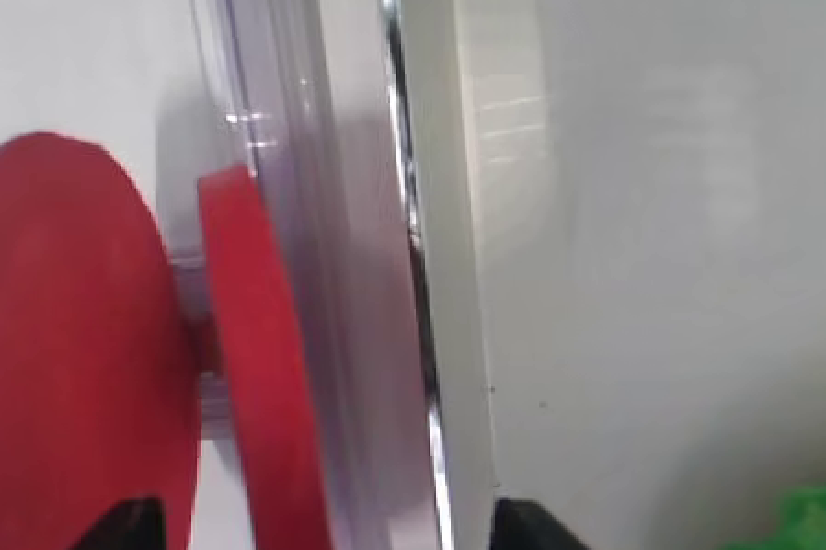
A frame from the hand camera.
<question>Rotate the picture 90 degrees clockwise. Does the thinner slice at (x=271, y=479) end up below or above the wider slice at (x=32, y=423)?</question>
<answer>below</answer>
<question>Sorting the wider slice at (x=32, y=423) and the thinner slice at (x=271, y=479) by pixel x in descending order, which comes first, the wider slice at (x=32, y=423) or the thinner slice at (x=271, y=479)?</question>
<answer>the thinner slice</answer>
